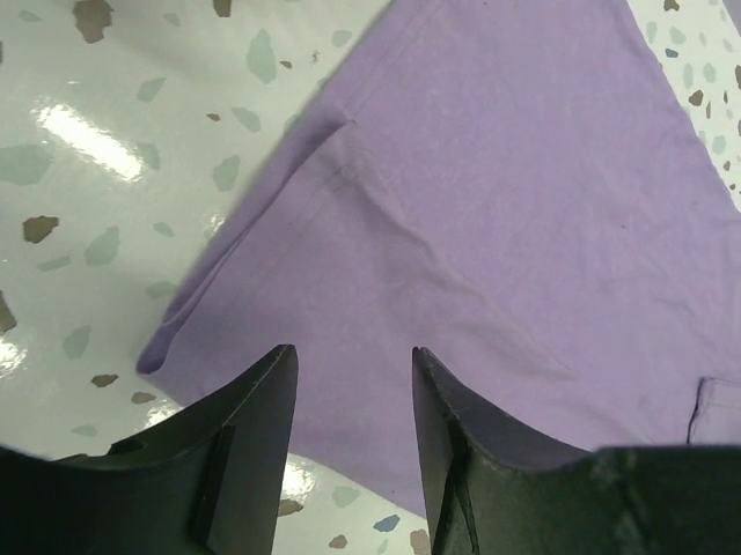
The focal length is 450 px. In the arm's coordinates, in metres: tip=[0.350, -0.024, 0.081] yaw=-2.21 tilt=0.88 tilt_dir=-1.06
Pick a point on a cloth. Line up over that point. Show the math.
Cloth: at (498, 195)
Going straight down, the gripper lands at: (289, 324)
Offset right in the image ≈ 0.126 m
Offset up in the image ≈ 0.068 m
Image right, in the arm's axes = (cos(yaw), sin(yaw)) = (cos(-2.21), sin(-2.21)) = (-0.597, -0.803)
Image up, in the arm's axes = (-sin(yaw), cos(yaw)) = (0.803, -0.597)
Move = offset right × image right + offset up × image up = 0.126 × (-0.597, -0.803) + 0.068 × (0.803, -0.597) = (-0.021, -0.142) m
New position = tip + move = (0.350, -0.024) + (-0.021, -0.142) = (0.329, -0.166) m
Length of the move = √((-0.021)² + (-0.142)²) = 0.144 m
Lined up before the move (within 0.02 m)? 0.144 ≥ 0.02, so no
